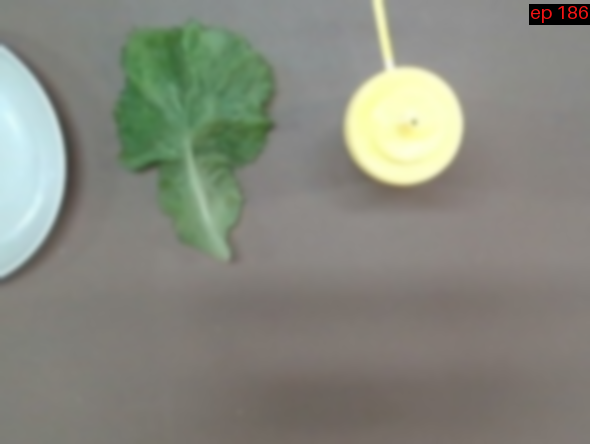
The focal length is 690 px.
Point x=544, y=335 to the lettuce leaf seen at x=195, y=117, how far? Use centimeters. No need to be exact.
About 32 centimetres.

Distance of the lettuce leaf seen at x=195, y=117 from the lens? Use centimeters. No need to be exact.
About 52 centimetres.

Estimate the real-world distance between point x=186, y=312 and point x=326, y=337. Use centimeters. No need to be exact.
About 11 centimetres.

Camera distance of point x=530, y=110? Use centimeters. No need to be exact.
About 52 centimetres.

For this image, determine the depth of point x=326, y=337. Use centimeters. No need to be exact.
About 55 centimetres.

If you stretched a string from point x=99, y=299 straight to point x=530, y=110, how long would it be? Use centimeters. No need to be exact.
About 36 centimetres.

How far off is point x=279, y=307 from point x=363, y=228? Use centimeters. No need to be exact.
About 9 centimetres.

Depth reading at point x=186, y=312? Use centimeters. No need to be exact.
About 55 centimetres.

